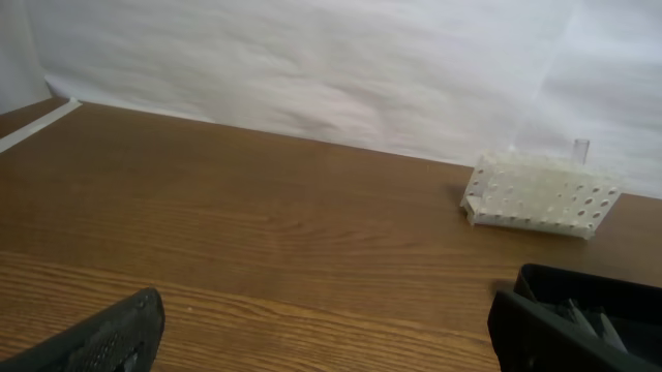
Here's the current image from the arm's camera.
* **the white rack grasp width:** 10.0 cm
